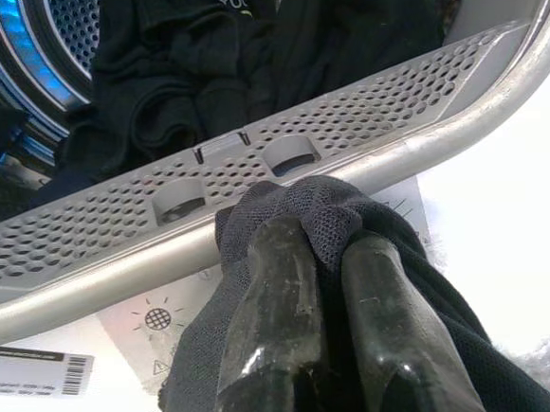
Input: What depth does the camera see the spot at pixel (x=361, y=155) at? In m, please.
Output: 0.147 meters
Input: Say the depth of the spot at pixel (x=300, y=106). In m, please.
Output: 0.197 meters
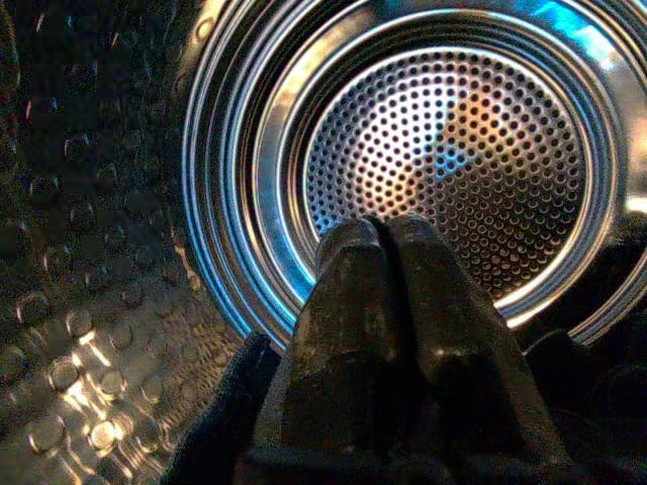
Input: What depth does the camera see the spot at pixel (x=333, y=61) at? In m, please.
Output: 0.467 meters
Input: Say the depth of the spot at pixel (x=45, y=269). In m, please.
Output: 0.301 meters
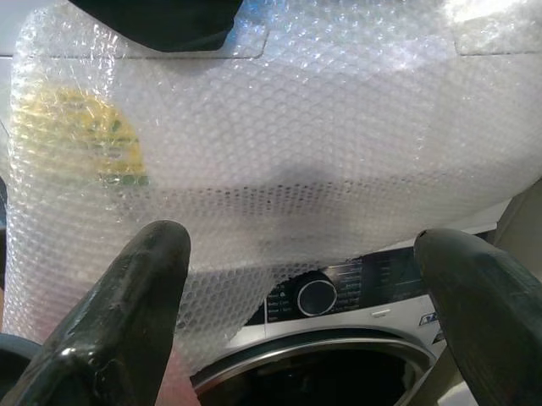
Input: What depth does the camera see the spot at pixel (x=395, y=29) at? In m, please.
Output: 0.222 meters
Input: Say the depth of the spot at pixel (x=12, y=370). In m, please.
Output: 0.200 meters
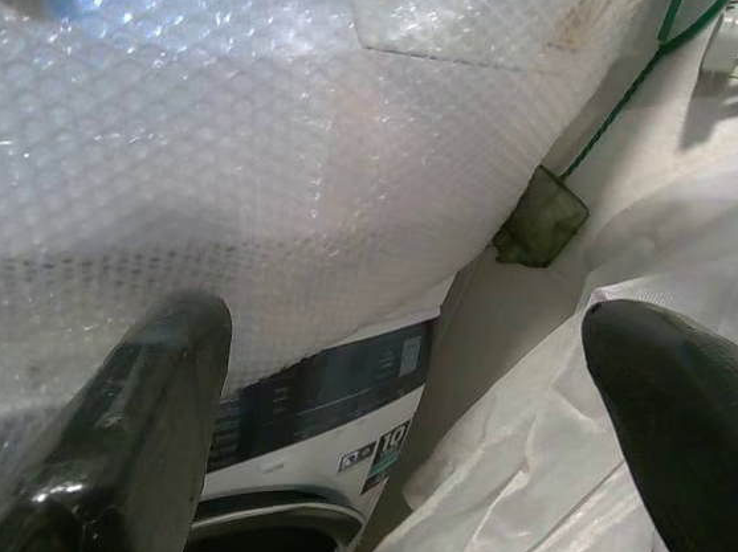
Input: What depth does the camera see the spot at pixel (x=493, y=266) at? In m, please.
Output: 0.586 meters
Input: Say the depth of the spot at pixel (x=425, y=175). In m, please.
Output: 0.298 meters
